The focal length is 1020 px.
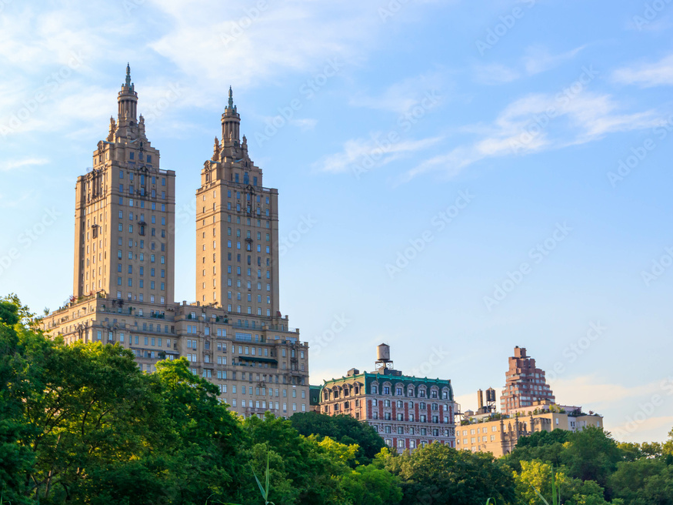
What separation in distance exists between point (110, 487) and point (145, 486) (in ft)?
7.40

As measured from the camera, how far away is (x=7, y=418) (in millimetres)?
54769

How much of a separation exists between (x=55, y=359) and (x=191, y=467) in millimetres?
12122

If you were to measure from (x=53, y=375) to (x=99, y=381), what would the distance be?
2.89 meters

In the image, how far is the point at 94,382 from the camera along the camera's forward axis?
6522cm

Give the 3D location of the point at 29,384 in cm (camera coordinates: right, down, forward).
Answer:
(-1784, 766, 5918)

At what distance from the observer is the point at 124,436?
65.2m

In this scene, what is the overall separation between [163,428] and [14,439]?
608 inches

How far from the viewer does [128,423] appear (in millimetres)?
67151

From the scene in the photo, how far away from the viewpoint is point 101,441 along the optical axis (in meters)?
65.0

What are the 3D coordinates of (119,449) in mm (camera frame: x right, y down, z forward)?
(-14146, 12809, 66341)

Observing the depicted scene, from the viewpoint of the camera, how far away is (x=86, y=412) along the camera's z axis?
6579 centimetres

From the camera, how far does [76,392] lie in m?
66.2

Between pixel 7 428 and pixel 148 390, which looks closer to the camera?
pixel 7 428

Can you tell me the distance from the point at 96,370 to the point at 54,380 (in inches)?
105

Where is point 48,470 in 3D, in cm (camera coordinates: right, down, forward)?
(-1807, 1369, 6393)

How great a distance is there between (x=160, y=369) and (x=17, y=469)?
25.4 metres

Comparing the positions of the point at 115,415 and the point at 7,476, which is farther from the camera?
the point at 115,415

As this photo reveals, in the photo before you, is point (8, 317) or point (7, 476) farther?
point (8, 317)

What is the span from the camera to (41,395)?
209ft

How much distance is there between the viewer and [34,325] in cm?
6913
